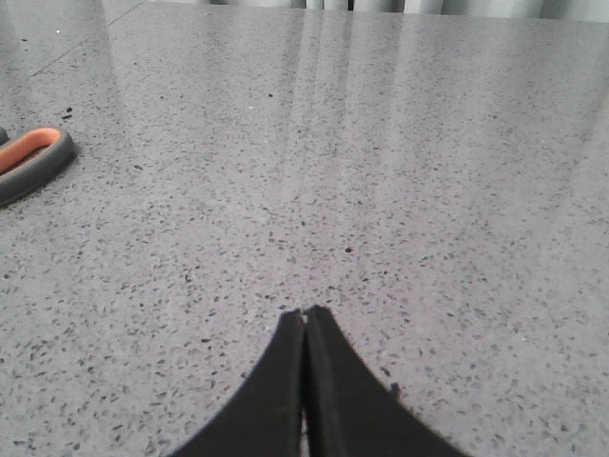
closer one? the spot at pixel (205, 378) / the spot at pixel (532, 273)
the spot at pixel (205, 378)
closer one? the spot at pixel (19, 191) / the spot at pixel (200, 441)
the spot at pixel (200, 441)
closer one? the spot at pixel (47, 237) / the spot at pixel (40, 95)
the spot at pixel (47, 237)
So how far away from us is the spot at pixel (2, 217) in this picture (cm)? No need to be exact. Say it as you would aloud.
twenty-two centimetres
